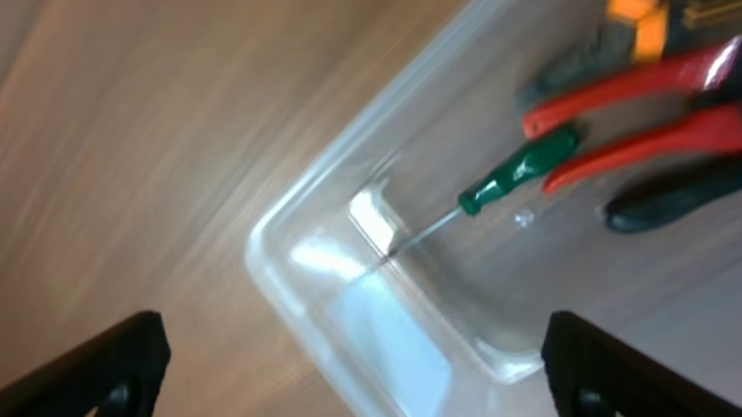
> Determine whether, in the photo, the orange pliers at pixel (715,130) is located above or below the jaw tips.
above
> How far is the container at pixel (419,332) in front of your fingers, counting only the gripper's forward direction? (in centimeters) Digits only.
14.5
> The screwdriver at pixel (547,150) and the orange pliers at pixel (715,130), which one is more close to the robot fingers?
screwdriver
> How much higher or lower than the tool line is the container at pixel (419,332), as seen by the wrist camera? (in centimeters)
down by 14.8
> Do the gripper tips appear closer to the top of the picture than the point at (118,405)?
yes
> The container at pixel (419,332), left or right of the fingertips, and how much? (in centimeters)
right by 4.0
